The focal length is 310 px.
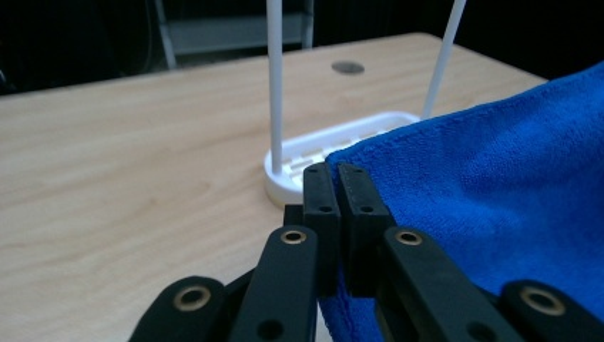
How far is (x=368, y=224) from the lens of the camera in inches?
3.01

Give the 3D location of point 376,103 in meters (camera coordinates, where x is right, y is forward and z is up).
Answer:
(0.091, 0.379, 0.083)

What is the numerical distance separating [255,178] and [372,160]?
0.149 m

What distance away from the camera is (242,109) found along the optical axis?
0.352 m

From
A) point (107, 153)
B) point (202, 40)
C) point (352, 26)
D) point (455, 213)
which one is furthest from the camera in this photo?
point (352, 26)

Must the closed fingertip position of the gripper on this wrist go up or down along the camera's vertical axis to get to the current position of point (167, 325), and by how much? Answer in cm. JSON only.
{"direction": "down", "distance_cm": 1.8}

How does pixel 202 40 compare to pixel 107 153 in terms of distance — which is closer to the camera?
pixel 107 153

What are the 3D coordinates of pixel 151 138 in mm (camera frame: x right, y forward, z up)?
(-147, 300, 32)

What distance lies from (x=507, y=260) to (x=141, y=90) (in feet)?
1.307

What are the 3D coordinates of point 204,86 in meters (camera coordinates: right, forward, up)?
(-0.124, 0.390, 0.108)

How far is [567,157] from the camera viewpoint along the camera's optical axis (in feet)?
0.555

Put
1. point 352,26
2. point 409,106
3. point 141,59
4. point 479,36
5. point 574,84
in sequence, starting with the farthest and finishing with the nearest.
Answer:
point 352,26
point 141,59
point 479,36
point 409,106
point 574,84

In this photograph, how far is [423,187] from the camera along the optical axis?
0.489 ft

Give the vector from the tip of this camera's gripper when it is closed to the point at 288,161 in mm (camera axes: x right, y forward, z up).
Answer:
(-21, 151, 16)

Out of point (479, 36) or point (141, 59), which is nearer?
point (479, 36)

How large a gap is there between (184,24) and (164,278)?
1542 mm

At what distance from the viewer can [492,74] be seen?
46.8 centimetres

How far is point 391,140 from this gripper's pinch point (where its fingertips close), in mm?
43

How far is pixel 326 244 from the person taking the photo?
0.258 ft

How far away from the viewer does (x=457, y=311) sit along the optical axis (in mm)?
50

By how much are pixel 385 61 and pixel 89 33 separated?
130.6 centimetres

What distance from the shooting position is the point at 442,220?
0.151 metres

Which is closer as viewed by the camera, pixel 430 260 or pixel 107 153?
pixel 430 260

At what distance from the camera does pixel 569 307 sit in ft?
0.173

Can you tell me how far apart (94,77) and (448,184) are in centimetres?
164.6

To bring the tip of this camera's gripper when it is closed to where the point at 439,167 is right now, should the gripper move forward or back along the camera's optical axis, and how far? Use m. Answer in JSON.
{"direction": "forward", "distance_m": 0.038}

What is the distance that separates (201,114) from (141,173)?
103mm
